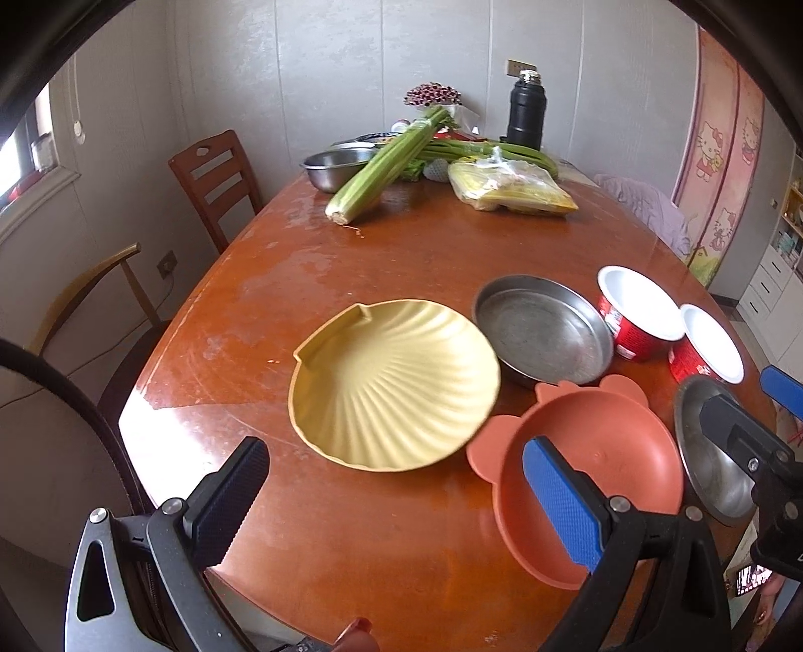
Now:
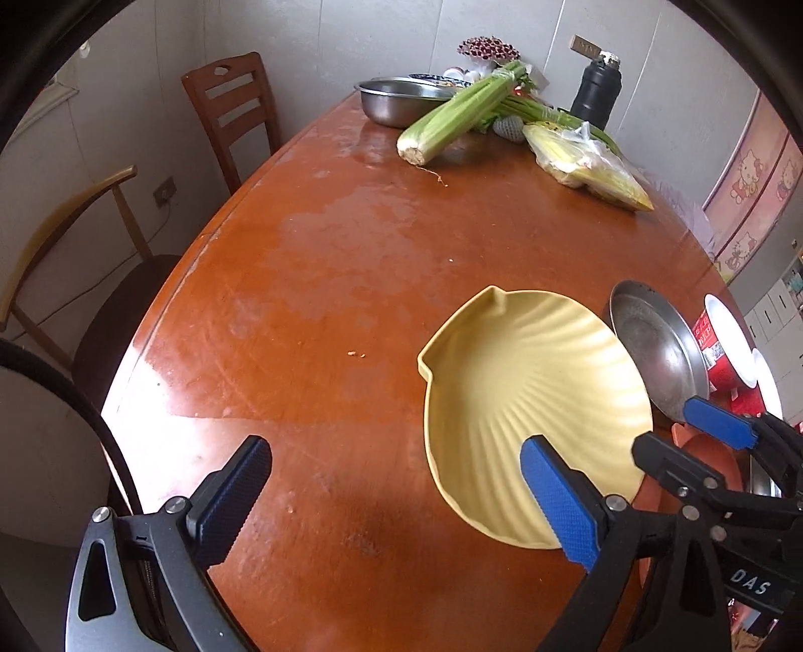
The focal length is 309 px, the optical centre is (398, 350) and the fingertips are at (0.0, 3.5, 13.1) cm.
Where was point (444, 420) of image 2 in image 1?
[313, 395]
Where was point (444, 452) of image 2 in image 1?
[310, 416]
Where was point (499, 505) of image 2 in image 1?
[347, 445]
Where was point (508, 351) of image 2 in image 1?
[376, 347]
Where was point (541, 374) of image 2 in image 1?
[400, 360]
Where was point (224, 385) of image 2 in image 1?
[197, 387]
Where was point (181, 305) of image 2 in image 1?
[175, 345]
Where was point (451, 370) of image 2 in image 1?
[326, 363]
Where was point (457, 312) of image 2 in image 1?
[325, 325]
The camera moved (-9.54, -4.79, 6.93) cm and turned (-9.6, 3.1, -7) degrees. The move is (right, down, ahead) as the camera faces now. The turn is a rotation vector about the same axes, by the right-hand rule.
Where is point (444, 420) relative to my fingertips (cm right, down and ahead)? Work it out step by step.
Same point in image 1: (313, 395)
Lens distortion: small
Corrected for the turn = (313, 395) rotated by (9.6, -3.1, 7) degrees = (294, 332)
Shift in x = 294 − 444 = -150 px
Pixels from centre = 294 − 398 = -104 px
Depth = (focal length × move right − pixels from centre × move ahead) ÷ shift = (309 × (-9.54) − (-104) × 6.93) ÷ (-150) = (-2947.86 − (-720.72)) ÷ (-150) = -2227.14 ÷ (-150) = 14.8 cm
Right of the camera = (x − centre x) × depth ÷ focal length = (444 − 398) × 14.8 ÷ 309 = 2.2 cm
Down from the camera = (y − centre y) × depth ÷ focal length = (420 − 350) × 14.8 ÷ 309 = 3.4 cm
From the fingertips = (right, down, depth) − fingertips = (2.2, 3.4, 14.8) − (0.0, 3.5, 13.1) = (2.2, -0.1, 1.7) cm
Would the fingertips close on that exact spot? no
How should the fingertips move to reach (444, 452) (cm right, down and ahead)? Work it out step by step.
Same point in image 1: (310, 416)
Lens distortion: small
Corrected for the turn = (310, 416) rotated by (9.6, -3.1, 7) degrees = (289, 352)
Shift in x = 289 − 444 = -155 px
Pixels from centre = 289 − 398 = -109 px
Depth = (focal length × move right − pixels from centre × move ahead) ÷ shift = (309 × (-9.54) − (-109) × 6.93) ÷ (-155) = (-2947.86 − (-755.37)) ÷ (-155) = -2192.49 ÷ (-155) = 14.1 cm
Right of the camera ≈ 2.2 cm
Down from the camera ≈ 4.9 cm
From the fingertips = (right, down, depth) − fingertips = (2.2, 4.9, 14.1) − (0.0, 3.5, 13.1) = (2.2, 1.4, 1.0) cm
Would the fingertips close on that exact spot? maybe
